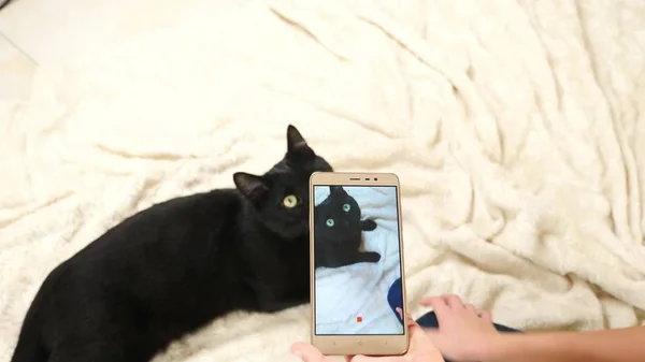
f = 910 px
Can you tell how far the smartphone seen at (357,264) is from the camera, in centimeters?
76.1cm.

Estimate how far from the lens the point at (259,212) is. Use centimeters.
81.4cm.

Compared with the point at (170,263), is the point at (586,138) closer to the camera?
No.

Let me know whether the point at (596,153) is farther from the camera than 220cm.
No.

